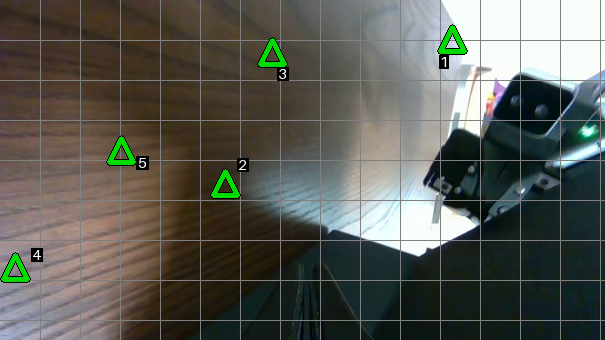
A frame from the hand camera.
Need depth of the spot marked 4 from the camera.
around 96 millimetres
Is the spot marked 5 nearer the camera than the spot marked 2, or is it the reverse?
the spot marked 5
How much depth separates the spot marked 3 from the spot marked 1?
around 445 millimetres
